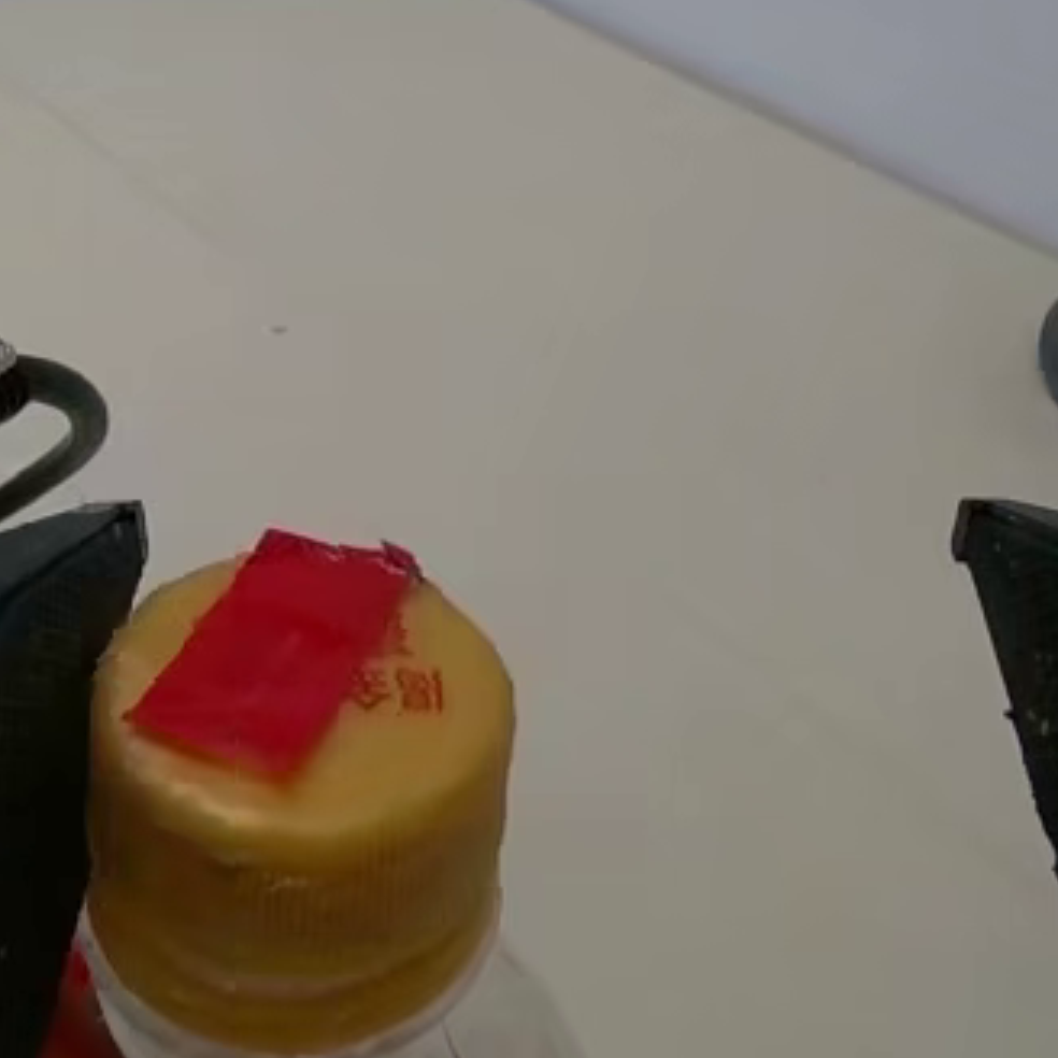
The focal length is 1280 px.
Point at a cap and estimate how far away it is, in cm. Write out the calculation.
Position in the image: (298, 759)
Edges: (91, 790), (502, 830)
Apparent size = sqrt((502 - 91)^2 + (830 - 790)^2) = 413 px
True size: about 2.8 cm
Depth = focal length * true size / apparent size = 1280 * 2.8 / 413 = 8.7 cm
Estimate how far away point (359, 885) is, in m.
0.08
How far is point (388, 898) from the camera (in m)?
0.08
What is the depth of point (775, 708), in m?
0.33
